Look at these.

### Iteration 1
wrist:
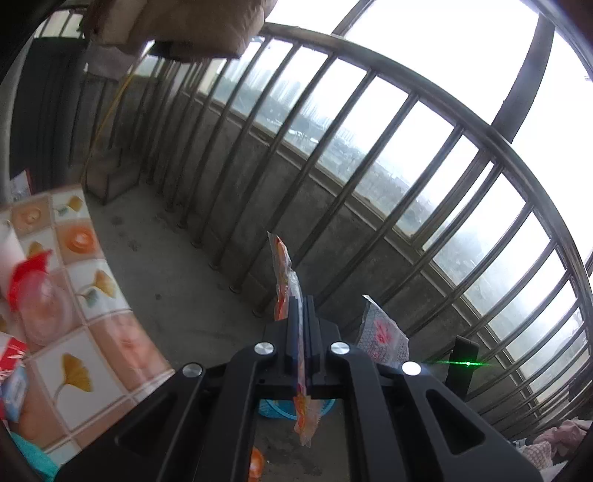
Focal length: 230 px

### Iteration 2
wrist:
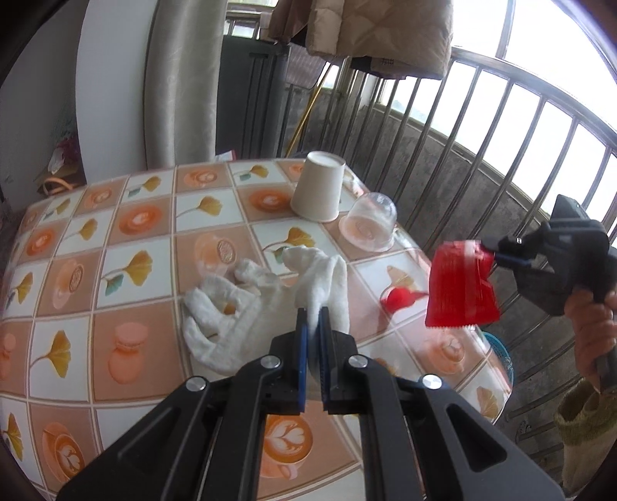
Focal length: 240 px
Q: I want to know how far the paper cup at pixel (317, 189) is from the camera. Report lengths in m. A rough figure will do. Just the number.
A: 0.30
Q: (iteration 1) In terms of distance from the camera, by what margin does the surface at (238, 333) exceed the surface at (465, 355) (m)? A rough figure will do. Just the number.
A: 0.61
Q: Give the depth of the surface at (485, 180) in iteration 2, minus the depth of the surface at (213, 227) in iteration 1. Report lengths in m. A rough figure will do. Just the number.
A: -0.29
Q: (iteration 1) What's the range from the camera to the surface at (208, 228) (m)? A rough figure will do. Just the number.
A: 1.00
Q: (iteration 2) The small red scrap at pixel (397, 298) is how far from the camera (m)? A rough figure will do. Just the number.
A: 0.24
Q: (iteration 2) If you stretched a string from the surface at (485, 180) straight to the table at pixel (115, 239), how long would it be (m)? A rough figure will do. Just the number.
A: 1.10
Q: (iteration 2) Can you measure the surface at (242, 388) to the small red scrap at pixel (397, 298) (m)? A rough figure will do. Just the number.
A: 0.21
